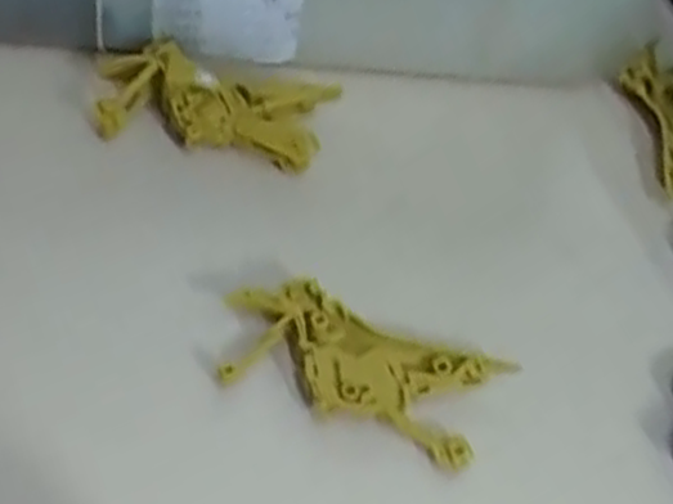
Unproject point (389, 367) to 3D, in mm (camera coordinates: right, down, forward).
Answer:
(18, 42, 351)

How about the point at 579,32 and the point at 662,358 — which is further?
the point at 579,32

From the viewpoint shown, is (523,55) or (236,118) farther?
(523,55)

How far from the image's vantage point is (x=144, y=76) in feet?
1.34

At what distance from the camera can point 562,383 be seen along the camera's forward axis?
0.37 meters

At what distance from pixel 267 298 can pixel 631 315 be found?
0.15 meters

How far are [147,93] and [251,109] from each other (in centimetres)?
4.8

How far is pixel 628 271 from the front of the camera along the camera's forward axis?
1.386ft

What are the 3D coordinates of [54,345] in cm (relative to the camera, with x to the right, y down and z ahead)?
(-13.0, 4.3, 42.7)

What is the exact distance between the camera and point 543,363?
1.240 feet

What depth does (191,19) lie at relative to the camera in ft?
1.37

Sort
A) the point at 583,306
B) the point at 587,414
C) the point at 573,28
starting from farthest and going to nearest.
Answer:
the point at 573,28, the point at 583,306, the point at 587,414

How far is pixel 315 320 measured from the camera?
35.7 cm

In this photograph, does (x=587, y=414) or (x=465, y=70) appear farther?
(x=465, y=70)

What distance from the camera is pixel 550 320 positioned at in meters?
0.40

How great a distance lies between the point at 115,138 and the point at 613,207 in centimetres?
22.4

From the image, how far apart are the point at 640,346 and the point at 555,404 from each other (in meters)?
0.05

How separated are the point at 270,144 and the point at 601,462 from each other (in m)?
0.18

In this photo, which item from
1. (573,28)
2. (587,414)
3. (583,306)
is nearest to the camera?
(587,414)

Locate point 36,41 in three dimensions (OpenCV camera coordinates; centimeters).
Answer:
(-14.4, -10.2, 44.0)

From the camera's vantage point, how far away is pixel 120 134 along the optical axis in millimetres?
413

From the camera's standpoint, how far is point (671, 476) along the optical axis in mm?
359

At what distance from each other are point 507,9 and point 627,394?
0.17 m
